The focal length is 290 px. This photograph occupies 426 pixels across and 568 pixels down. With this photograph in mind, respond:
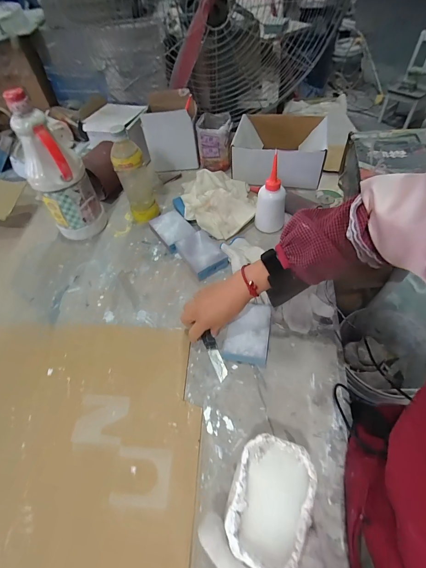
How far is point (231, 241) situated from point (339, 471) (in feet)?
1.413

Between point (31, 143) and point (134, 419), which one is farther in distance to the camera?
point (31, 143)

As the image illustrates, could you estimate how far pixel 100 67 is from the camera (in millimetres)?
869

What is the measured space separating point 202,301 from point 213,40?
0.643 m

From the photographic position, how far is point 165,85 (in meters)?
0.901

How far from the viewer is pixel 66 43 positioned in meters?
0.814

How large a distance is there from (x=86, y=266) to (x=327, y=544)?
0.600m

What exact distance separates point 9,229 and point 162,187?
38.0 cm

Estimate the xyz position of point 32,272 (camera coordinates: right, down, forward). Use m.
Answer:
(-0.383, -0.024, 0.622)

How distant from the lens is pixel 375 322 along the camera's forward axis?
109.7 cm

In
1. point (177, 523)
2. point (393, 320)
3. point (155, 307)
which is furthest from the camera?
point (393, 320)

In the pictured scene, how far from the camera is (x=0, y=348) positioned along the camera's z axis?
0.515 metres

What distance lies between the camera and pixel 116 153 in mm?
569

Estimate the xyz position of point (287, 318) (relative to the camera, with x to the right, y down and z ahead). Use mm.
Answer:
(127, 59, 500)

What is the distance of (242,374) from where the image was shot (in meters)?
0.465

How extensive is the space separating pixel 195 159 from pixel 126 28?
346 millimetres

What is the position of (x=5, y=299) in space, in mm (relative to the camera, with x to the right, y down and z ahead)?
(-412, 30, 583)

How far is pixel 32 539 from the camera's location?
1.161 feet

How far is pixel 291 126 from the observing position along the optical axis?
2.550 ft

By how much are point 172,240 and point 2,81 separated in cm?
78.6

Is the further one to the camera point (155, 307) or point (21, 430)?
point (155, 307)

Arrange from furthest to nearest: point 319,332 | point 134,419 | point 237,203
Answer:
point 237,203 > point 319,332 > point 134,419

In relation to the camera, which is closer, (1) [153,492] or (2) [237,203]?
(1) [153,492]
